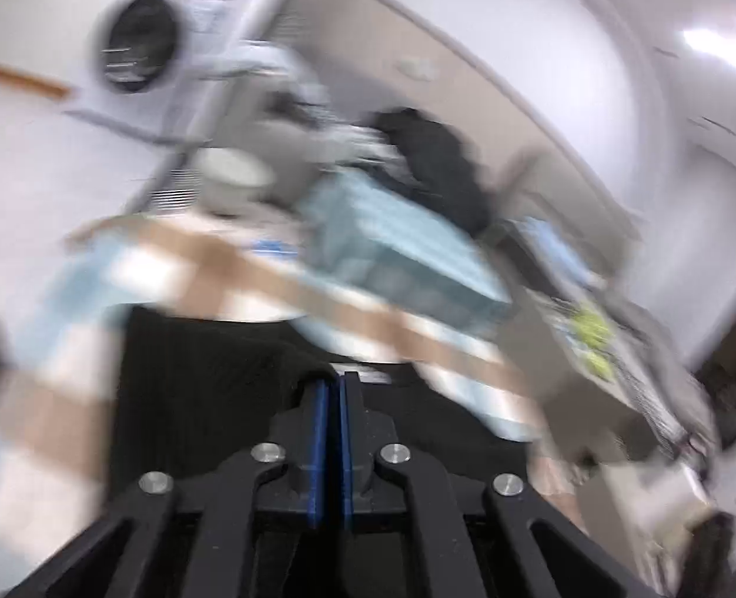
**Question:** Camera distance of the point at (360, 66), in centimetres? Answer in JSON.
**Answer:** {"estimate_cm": 199.1}

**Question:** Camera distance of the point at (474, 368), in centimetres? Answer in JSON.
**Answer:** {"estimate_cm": 64.6}

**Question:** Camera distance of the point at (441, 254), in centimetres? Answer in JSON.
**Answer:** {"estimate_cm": 148.0}

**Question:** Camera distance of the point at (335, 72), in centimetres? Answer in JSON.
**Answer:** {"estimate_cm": 196.9}

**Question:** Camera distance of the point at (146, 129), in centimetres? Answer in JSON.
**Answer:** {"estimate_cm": 157.7}

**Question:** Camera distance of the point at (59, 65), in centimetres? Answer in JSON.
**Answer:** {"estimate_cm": 109.9}

